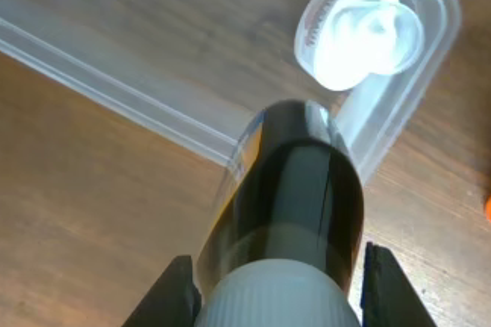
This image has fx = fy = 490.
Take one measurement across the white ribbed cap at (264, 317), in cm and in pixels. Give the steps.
Real size: about 2.5 cm
Edge pixels: (199, 317), (355, 317)
Size in pixels = 355 - 199 = 156 px
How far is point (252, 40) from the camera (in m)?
0.345
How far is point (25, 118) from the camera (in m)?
0.363
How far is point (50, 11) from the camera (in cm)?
34.5
